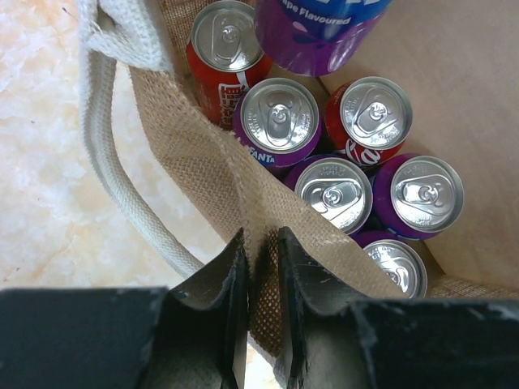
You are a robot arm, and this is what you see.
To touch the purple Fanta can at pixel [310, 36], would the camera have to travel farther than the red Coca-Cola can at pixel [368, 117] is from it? No
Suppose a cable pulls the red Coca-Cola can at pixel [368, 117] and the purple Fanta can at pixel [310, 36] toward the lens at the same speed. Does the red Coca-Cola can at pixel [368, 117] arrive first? No
